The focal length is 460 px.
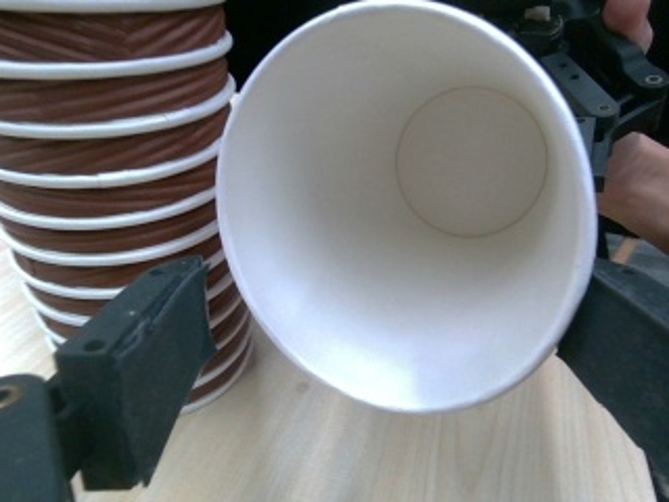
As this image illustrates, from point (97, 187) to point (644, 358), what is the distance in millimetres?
136

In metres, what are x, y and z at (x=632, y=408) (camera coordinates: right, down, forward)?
(0.047, 0.025, 0.071)

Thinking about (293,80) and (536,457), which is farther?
(536,457)

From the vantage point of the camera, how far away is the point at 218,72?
0.15 metres

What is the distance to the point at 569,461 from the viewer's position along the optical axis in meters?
0.19

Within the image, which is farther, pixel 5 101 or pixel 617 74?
pixel 617 74

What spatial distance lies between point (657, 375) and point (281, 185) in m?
0.08

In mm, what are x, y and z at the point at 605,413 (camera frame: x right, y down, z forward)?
(126, 76, 209)

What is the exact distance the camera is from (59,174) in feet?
0.42

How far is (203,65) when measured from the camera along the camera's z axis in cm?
13.9

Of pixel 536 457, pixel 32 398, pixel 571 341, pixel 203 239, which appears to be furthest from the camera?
pixel 536 457

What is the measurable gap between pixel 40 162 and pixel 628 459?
0.805 feet

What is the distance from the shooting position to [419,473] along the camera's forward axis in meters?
0.18

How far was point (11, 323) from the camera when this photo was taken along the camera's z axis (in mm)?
238

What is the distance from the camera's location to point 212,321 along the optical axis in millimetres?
184

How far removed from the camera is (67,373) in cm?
6.5

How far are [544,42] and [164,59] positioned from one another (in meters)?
0.14

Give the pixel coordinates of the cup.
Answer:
(408, 197)
